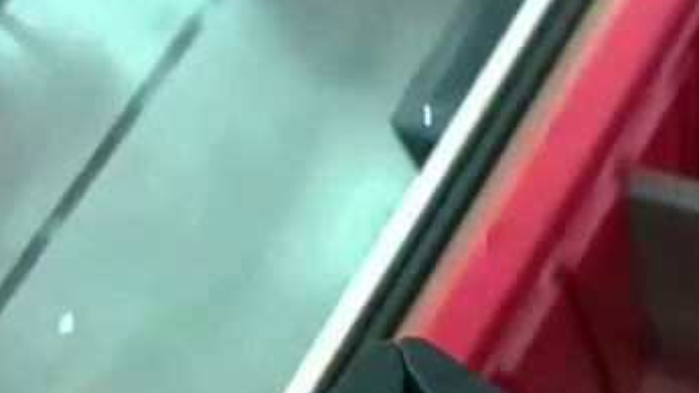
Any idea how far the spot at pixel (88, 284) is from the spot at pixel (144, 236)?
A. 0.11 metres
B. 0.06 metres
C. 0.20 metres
C.
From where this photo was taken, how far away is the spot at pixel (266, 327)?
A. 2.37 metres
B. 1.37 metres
B.
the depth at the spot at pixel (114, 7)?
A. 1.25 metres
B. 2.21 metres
B.
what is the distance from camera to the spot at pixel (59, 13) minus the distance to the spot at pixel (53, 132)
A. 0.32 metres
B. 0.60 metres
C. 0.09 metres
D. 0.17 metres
A.
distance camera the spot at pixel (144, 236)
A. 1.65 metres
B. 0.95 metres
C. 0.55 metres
A.
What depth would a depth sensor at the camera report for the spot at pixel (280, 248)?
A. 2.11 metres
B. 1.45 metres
B.
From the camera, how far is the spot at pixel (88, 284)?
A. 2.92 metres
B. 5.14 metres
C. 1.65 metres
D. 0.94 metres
C.
